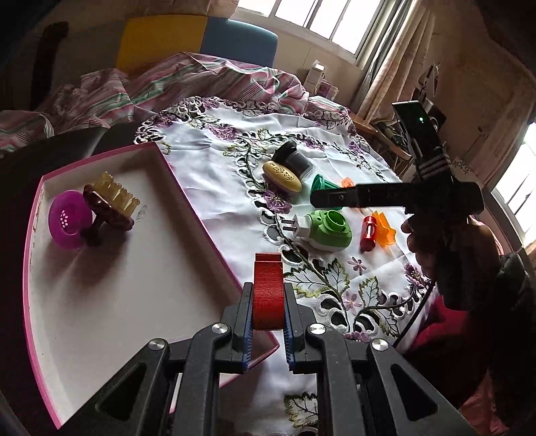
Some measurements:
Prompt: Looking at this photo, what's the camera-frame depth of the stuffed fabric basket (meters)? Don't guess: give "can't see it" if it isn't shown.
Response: can't see it

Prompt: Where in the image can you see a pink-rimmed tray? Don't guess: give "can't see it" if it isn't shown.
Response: 150,268

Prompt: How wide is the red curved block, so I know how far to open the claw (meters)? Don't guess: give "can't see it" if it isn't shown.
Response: 0.016 m

